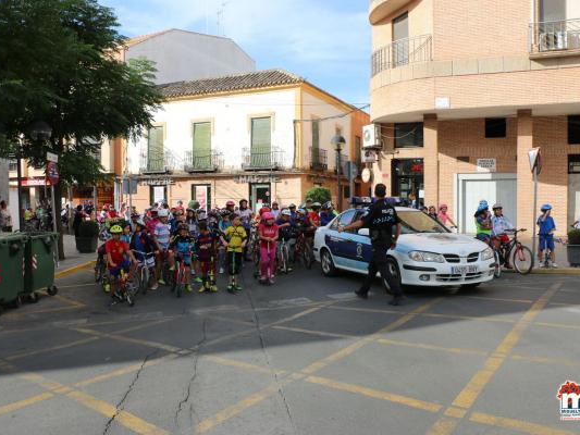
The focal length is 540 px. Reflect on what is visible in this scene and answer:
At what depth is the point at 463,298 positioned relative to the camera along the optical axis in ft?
28.9

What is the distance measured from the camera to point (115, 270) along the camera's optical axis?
8950 mm

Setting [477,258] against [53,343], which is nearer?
[53,343]

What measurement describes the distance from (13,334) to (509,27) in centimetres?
1702

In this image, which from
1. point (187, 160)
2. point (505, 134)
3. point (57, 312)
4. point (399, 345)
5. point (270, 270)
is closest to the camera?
point (399, 345)

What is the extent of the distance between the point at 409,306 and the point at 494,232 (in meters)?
4.69

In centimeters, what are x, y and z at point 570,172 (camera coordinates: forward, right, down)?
(1934, 989, -159)

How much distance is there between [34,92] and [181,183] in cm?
2291

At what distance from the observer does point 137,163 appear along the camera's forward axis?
3336cm

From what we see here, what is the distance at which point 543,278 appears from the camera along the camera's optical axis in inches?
444

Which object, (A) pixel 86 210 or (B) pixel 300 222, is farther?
(A) pixel 86 210

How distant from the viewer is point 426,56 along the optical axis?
18854 millimetres

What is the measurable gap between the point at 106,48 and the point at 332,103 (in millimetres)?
20560

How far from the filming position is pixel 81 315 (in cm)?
815

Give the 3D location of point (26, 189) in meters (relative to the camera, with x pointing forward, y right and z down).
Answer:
(36.92, -17.99, -1.90)

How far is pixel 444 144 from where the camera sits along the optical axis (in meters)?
20.6

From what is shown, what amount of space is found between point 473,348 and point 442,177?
15.5 meters

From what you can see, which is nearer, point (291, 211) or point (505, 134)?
point (291, 211)

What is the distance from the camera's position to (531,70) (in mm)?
17367

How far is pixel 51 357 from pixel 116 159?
30.5 metres

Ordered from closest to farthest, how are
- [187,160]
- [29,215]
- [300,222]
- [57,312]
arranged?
1. [57,312]
2. [300,222]
3. [29,215]
4. [187,160]

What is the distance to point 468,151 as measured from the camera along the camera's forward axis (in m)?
20.2

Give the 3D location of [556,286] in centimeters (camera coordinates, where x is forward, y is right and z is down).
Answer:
(1011, 491, 127)
